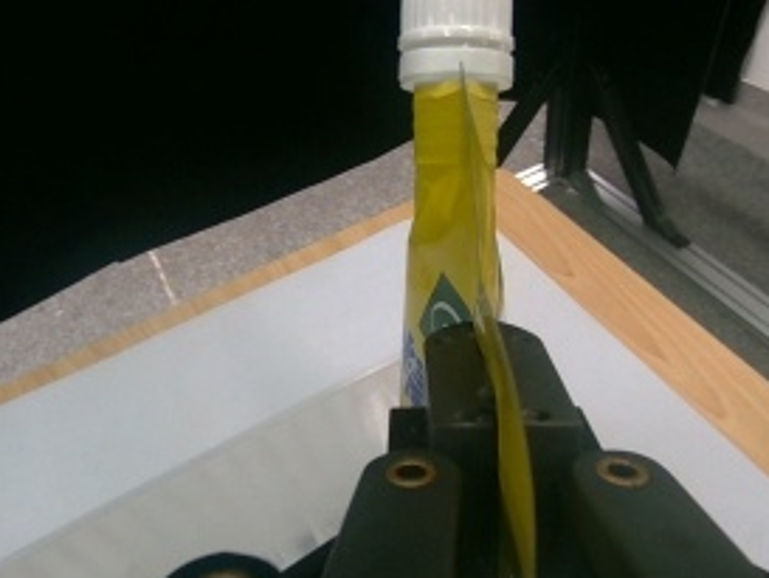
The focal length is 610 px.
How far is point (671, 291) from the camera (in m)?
1.244
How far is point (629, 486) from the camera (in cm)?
6.7
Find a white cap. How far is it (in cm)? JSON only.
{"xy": [457, 32], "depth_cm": 10.0}
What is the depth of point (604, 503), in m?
0.064
